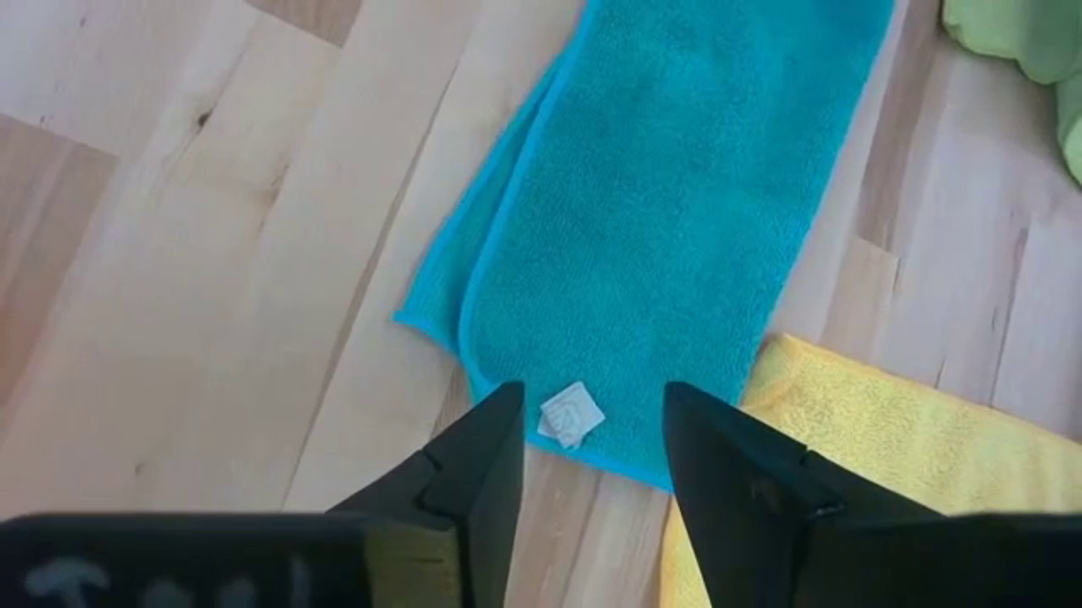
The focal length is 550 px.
1. I'd like to know the width of the small white tag. [inches]
1.0 inches
